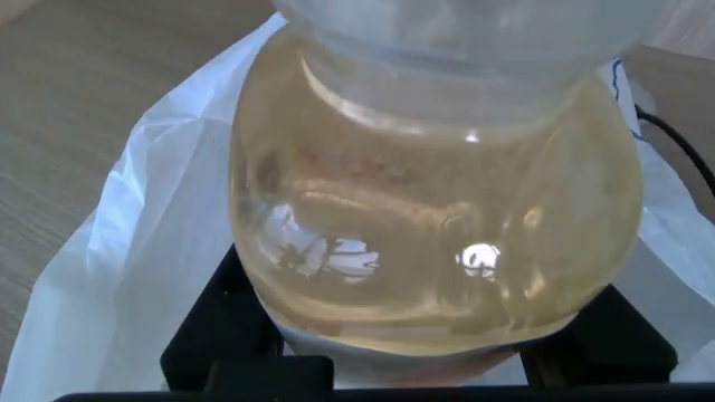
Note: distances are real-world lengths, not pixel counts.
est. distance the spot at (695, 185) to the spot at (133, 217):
37 centimeters
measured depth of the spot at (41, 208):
30 centimeters
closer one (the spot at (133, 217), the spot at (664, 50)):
the spot at (133, 217)
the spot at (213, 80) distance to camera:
19 centimeters
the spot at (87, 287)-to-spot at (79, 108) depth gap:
18 centimeters
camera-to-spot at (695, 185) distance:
26 centimeters
